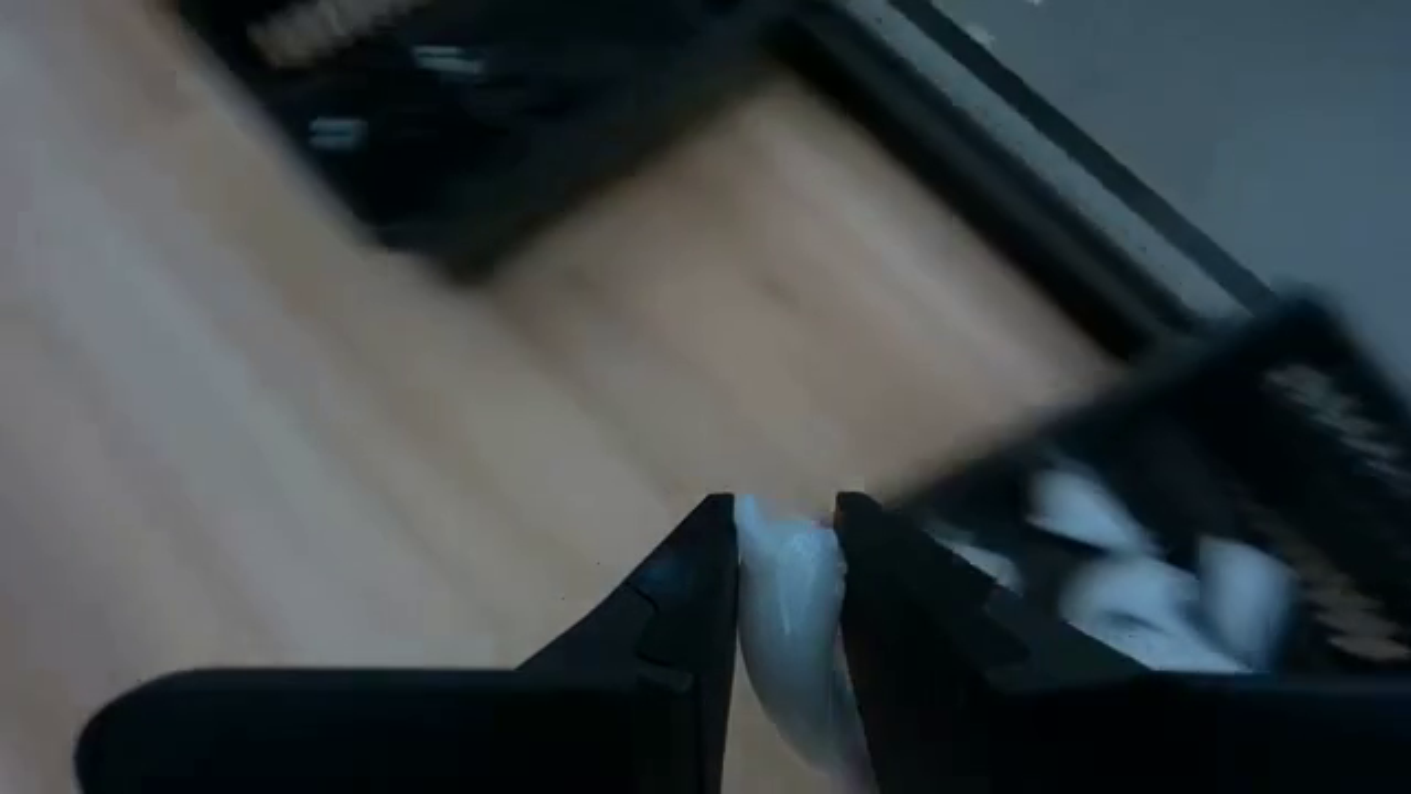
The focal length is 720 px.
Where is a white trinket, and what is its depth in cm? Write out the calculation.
Position in the image: (788, 607)
Endpoints: (742, 653), (838, 640)
Span in pixels = √((838 - 742)² + (653 - 640)²) = 97 px
Actual span ≈ 1.3 cm
Depth = focal length × actual span / span in pixels = 720 × 1.3 / 97 = 9.6 cm
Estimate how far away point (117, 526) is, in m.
0.173
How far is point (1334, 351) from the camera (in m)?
0.172
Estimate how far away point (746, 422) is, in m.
0.202
